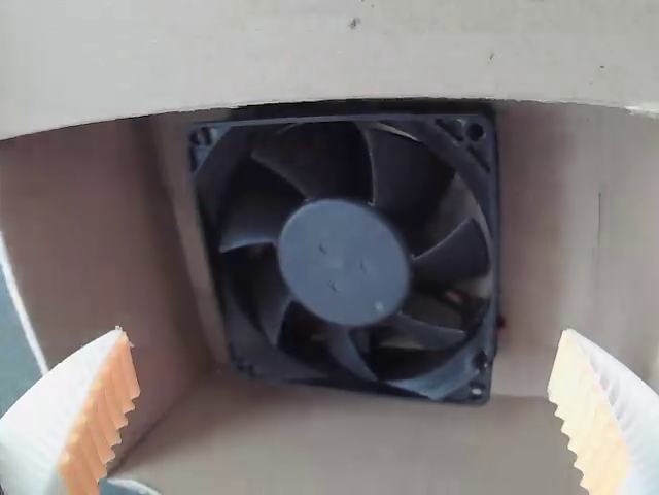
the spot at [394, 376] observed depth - 19.9 cm
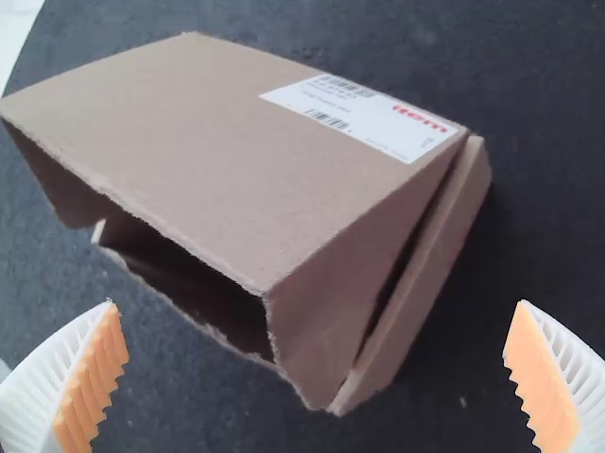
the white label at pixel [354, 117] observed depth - 19.9 cm
